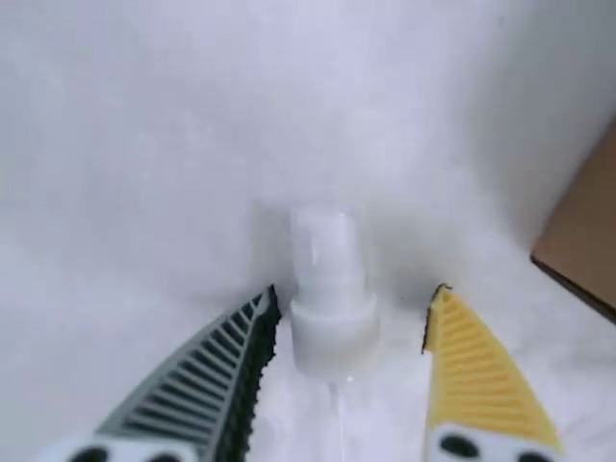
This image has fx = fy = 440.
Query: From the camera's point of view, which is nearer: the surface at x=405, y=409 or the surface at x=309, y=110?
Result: The surface at x=309, y=110
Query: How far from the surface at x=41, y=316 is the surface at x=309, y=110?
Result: 9.8 centimeters
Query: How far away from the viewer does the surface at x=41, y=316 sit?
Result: 12.9 centimeters
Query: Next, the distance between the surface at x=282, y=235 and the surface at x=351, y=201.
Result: 2.1 centimeters
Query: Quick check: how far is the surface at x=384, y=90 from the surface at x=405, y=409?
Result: 10.0 centimeters
